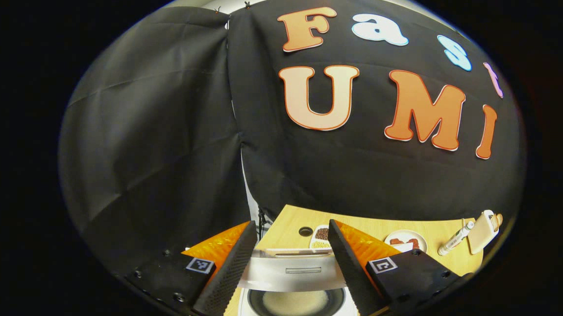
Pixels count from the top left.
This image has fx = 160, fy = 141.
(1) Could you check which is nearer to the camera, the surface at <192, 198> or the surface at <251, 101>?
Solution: surface at <192, 198>
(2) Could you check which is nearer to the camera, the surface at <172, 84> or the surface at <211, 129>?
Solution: surface at <172, 84>
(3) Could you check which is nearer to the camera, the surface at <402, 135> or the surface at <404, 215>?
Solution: surface at <402, 135>
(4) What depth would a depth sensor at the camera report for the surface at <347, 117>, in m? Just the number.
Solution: 0.563
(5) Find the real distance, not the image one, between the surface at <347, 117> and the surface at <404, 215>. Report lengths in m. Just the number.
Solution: 0.628
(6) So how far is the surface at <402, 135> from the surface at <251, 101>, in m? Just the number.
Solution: 0.739
